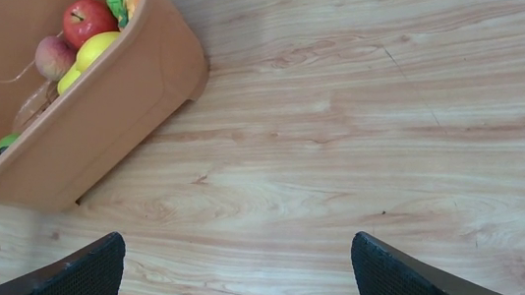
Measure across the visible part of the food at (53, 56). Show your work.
Real span ≈ 6.2 cm
Edge pixels: (40, 73), (65, 42)
Span in pixels = √((65 − 40)² + (73 − 42)²) = 40 px
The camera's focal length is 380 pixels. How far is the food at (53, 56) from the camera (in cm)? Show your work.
Distance = focal length × real span / span in pixels = 380 × 6.2 / 40 = 58.9 cm
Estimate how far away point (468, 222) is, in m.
0.355
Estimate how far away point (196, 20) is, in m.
0.569
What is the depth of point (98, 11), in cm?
54.0
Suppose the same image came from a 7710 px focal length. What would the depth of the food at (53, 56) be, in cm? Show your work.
Distance = focal length × real span / span in pixels = 7710 × 6.2 / 40 = 1195.0 cm
